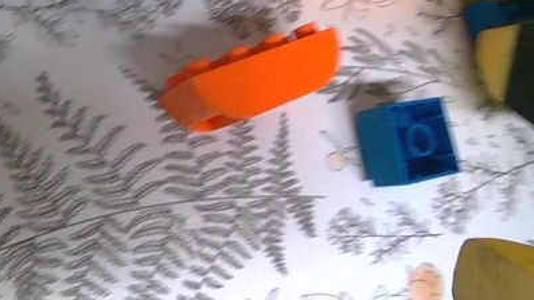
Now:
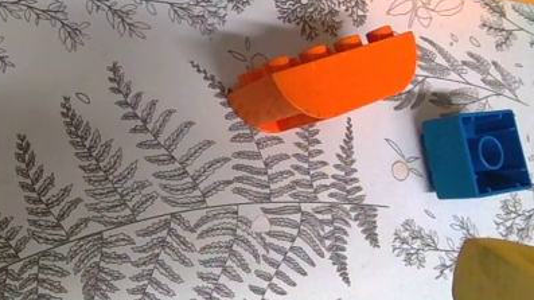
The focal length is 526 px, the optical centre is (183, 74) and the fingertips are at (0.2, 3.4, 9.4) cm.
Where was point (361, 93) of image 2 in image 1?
[284, 90]
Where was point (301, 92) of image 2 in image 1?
[223, 92]
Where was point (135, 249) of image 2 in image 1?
[68, 252]
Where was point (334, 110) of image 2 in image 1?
[258, 108]
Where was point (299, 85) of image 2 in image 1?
[220, 86]
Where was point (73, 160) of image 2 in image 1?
[2, 170]
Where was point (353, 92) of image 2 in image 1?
[276, 89]
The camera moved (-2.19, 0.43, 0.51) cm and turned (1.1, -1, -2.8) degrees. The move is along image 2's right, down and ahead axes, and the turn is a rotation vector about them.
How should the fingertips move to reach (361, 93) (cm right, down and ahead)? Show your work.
Same point in image 1: (284, 90)
Lens distortion: small
Without the rotation = (284, 90) rotated by (-1.1, 1, 2.8) degrees = (292, 105)
Disparity in x = 292 − 361 = -69 px
Pixels from centre = 292 − 183 = 109 px
Depth = (focal length × move right − pixels from centre × move ahead) ÷ disparity = (526 × (-2.19) − 109 × 0.51) ÷ (-69) = (-1151.94 − 55.59) ÷ (-69) = -1207.53 ÷ (-69) = 17.5 cm
Right of the camera = (x − centre x) × depth ÷ focal length = (361 − 183) × 17.5 ÷ 526 = 5.9 cm
Down from the camera = (y − centre y) × depth ÷ focal length = (93 − 74) × 17.5 ÷ 526 = 0.6 cm
From the fingertips = (right, down, depth) − fingertips = (5.9, 0.6, 17.5) − (0.2, 3.4, 9.4) = (5.7, -2.8, 8.1) cm
Between the fingers? no
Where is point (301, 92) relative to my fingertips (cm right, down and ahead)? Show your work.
Same point in image 1: (223, 92)
Lens distortion: small
Without the rotation = (223, 92) rotated by (-1.1, 1, 2.8) degrees = (231, 104)
Disparity in x = 231 − 301 = -70 px
Pixels from centre = 231 − 183 = 48 px
Depth = (focal length × move right − pixels from centre × move ahead) ÷ disparity = (526 × (-2.19) − 48 × 0.51) ÷ (-70) = (-1151.94 − 24.48) ÷ (-70) = -1176.42 ÷ (-70) = 16.8 cm
Right of the camera = (x − centre x) × depth ÷ focal length = (301 − 183) × 16.8 ÷ 526 = 3.8 cm
Down from the camera = (y − centre y) × depth ÷ focal length = (92 − 74) × 16.8 ÷ 526 = 0.6 cm
From the fingertips = (right, down, depth) − fingertips = (3.8, 0.6, 16.8) − (0.2, 3.4, 9.4) = (3.6, -2.8, 7.4) cm
Between the fingers? no
